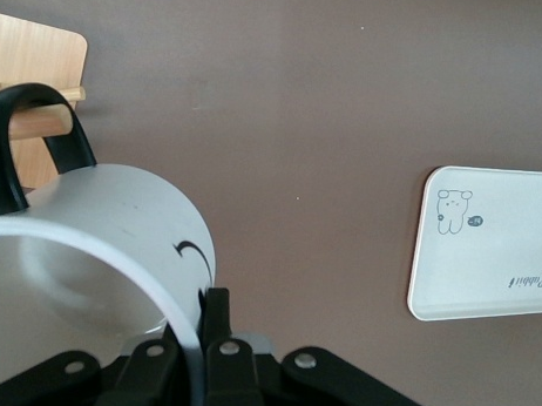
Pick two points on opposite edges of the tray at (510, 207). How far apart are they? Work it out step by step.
Real size ≈ 22.0 cm
Edge pixels: (493, 316), (502, 169)
Size in the image = sqrt((502 - 493)^2 + (316 - 169)^2) = 147 px
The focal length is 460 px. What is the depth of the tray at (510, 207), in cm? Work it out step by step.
Distance from the camera = focal length * real size / size in the image = 460 * 22.0 / 147 = 68.8 cm
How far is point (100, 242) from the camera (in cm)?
11.8
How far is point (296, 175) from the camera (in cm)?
55.1
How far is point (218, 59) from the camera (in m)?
0.506
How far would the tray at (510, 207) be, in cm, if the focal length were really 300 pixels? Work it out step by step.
Distance from the camera = focal length * real size / size in the image = 300 * 22.0 / 147 = 44.9 cm
